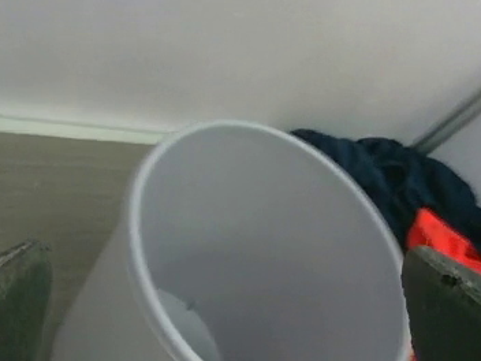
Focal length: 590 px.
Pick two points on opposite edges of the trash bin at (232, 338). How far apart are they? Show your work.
Real size ~ 28.9 cm
Edges: (65, 319), (398, 250)
Size in pixels = sqrt((398 - 65)**2 + (319 - 250)**2) = 340 px
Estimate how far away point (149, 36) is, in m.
0.68
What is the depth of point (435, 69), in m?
0.91
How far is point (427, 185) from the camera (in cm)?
101.2
